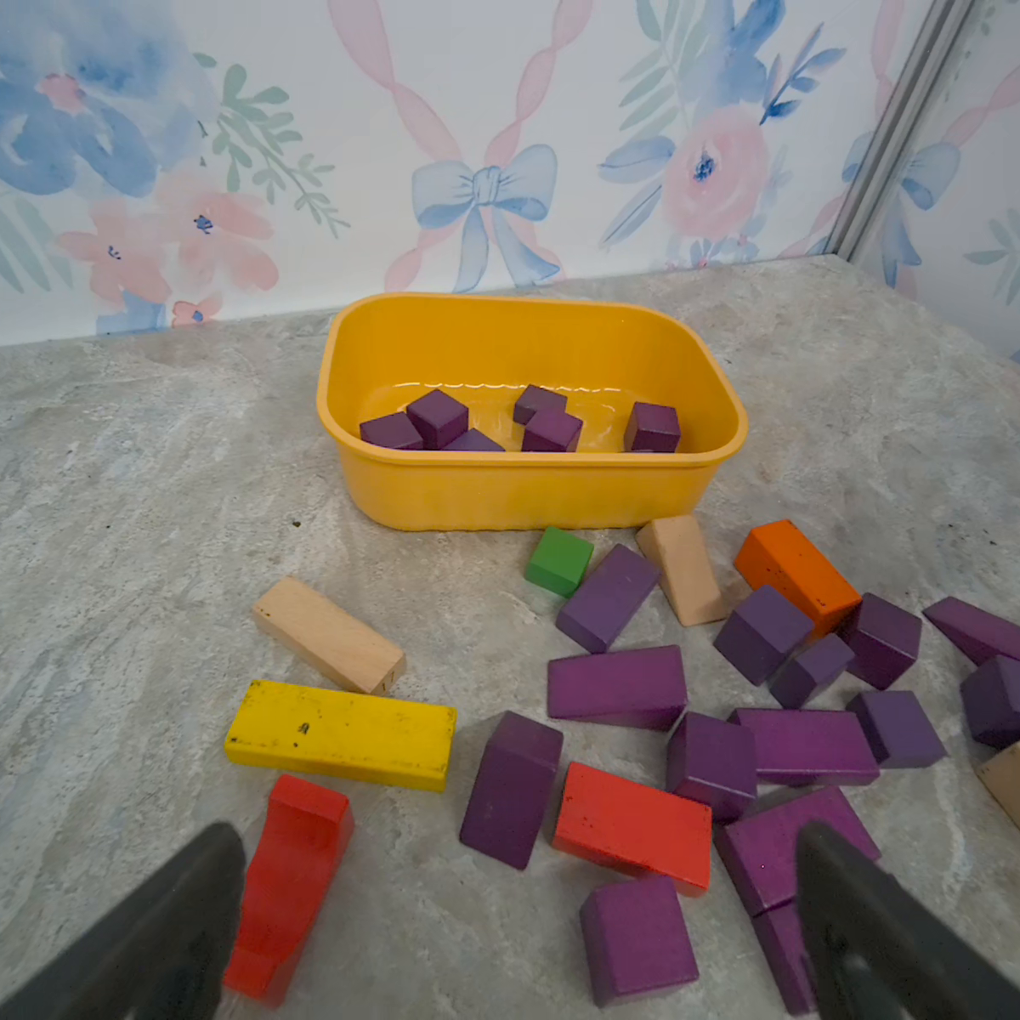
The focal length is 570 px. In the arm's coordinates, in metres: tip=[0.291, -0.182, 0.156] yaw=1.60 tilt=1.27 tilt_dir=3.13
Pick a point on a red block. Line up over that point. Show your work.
Red block: pixel (291, 865)
Where the gripper would land: (480, 1000)
Error right in the image ≈ -0.069 m
Error up in the image ≈ 0.033 m
Image right, in the arm's axes = (cos(yaw), sin(yaw)) = (cos(1.60), sin(1.60)) = (-0.029, 1.000)
Image up, in the arm's axes = (-sin(yaw), cos(yaw)) = (-1.000, -0.029)
Move = error right × image right + error up × image up = -0.069 × (-0.029, 1.000) + 0.033 × (-1.000, -0.029) = (-0.031, -0.070) m
Goal = tip + move = (0.291, -0.182) + (-0.031, -0.070) = (0.260, -0.252) m
Length of the move = √((-0.031)² + (-0.070)²) = 0.077 m
Lined up before moving (within 0.02 m)? 0.077 ≥ 0.02, so no
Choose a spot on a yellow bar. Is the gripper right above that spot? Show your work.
Yellow bar: pixel (320, 731)
Where the gripper would land: (480, 1000)
Error right in the image ≈ -0.070 m
Error up in the image ≈ 0.079 m
Image right, in the arm's axes = (cos(yaw), sin(yaw)) = (cos(1.60), sin(1.60)) = (-0.029, 1.000)
Image up, in the arm's axes = (-sin(yaw), cos(yaw)) = (-1.000, -0.029)
Move = error right × image right + error up × image up = -0.070 × (-0.029, 1.000) + 0.079 × (-1.000, -0.029) = (-0.077, -0.072) m
Goal = tip + move = (0.291, -0.182) + (-0.077, -0.072) = (0.214, -0.254) m
Length of the move = √((-0.077)² + (-0.072)²) = 0.105 m
Lined up (within 0.02 m)? 0.105 ≥ 0.02, so no
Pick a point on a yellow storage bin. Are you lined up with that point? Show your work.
Yellow storage bin: pixel (410, 345)
Where the gripper would land: (480, 1000)
Error right in the image ≈ -0.066 m
Error up in the image ≈ 0.332 m
Image right, in the arm's axes = (cos(yaw), sin(yaw)) = (cos(1.60), sin(1.60)) = (-0.029, 1.000)
Image up, in the arm's axes = (-sin(yaw), cos(yaw)) = (-1.000, -0.029)
Move = error right × image right + error up × image up = -0.066 × (-0.029, 1.000) + 0.332 × (-1.000, -0.029) = (-0.330, -0.076) m
Goal = tip + move = (0.291, -0.182) + (-0.330, -0.076) = (-0.039, -0.258) m
Length of the move = √((-0.330)² + (-0.076)²) = 0.339 m
Lined up (within 0.02 m)? 0.339 ≥ 0.02, so no
